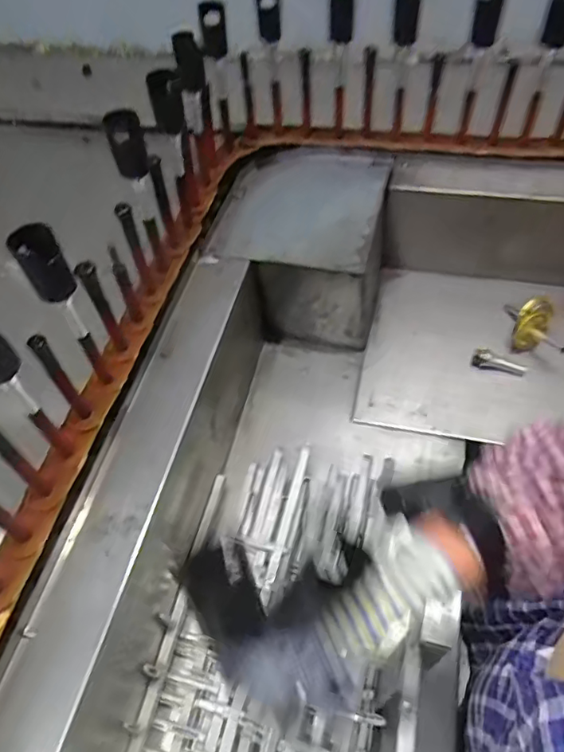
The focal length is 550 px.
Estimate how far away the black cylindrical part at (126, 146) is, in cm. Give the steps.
Opposite edges: (116, 109), (137, 180)
Real span ~ 8.7 cm
Apparent span = sqrt((137 - 116)**2 + (180 - 109)**2) = 74 px
Depth = focal length * real span / apparent span = 550 * 8.7 / 74 = 64.7 cm
